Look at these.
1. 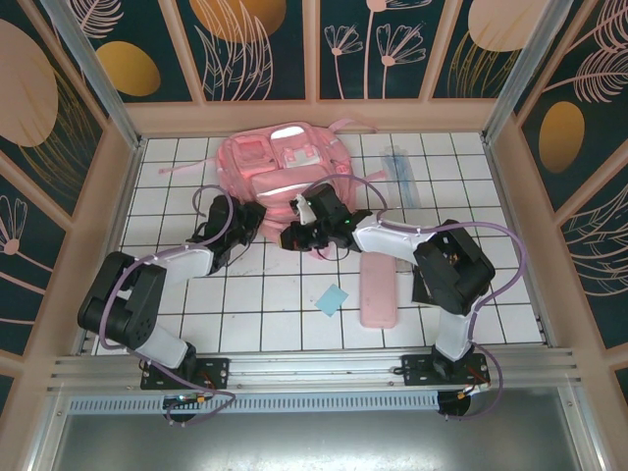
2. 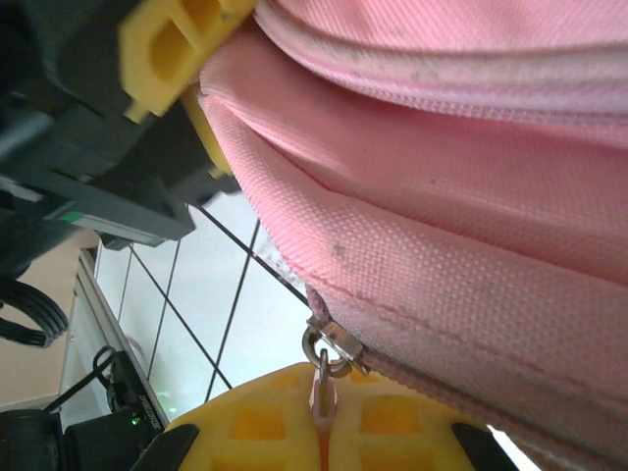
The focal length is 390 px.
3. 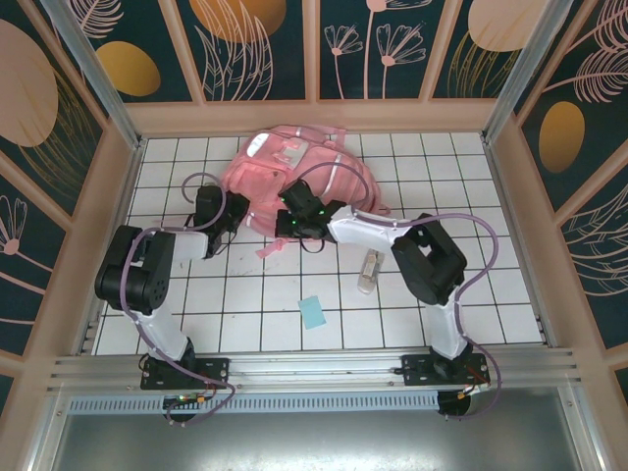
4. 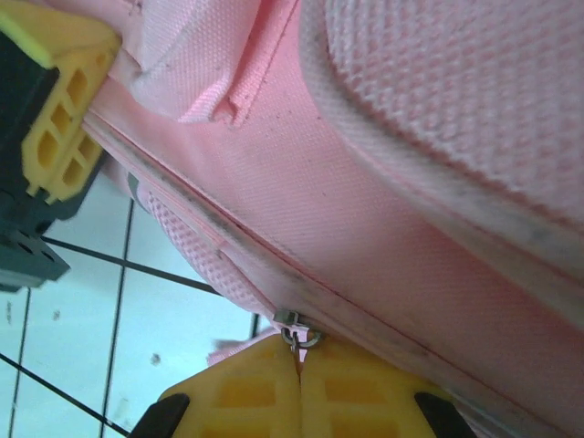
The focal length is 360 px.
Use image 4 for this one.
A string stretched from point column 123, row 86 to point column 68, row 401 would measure 22.2 cm.
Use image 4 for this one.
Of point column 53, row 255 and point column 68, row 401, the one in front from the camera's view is point column 53, row 255.
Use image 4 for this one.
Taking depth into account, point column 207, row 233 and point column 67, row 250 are 19.1 cm apart.
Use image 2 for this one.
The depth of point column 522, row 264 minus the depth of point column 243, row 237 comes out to -21.2 cm.
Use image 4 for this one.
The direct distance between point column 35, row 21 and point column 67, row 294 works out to 19.0 cm.
